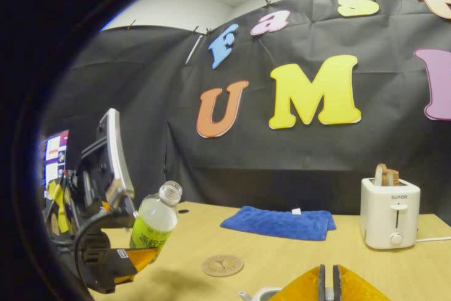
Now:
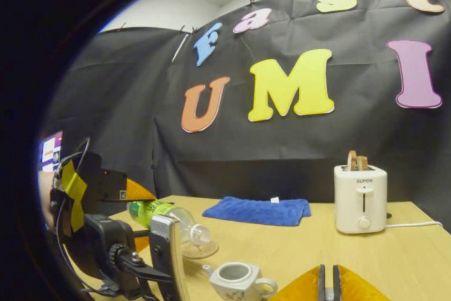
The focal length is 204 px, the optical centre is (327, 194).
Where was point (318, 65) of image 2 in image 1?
[343, 72]
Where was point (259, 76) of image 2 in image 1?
[280, 81]
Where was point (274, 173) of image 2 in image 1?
[296, 183]
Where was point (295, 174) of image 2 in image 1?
[319, 185]
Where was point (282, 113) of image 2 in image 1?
[306, 121]
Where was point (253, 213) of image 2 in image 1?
[276, 226]
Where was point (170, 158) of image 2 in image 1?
[184, 163]
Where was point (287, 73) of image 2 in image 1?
[310, 79]
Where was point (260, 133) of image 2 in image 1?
[281, 141]
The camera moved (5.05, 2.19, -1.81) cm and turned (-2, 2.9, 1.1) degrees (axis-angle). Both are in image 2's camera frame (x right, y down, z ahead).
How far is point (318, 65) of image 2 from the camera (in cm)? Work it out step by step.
In image 1: (343, 72)
Lens distortion: too large to triangulate
Depth ≈ 62.8 cm
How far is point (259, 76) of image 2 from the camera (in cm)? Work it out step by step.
In image 1: (280, 81)
Lens distortion: too large to triangulate
Depth ≈ 70.1 cm
